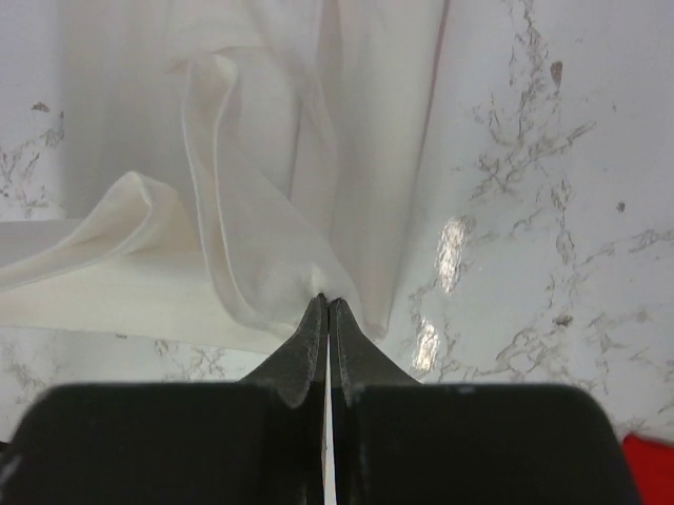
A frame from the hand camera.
3D dist point (534, 325) to point (88, 170) (inches)	13.6
point (103, 448) / point (164, 280) distance (inches)	5.3
camera depth of point (289, 253) (inches)	6.3
camera range to point (449, 199) (inches)	10.9
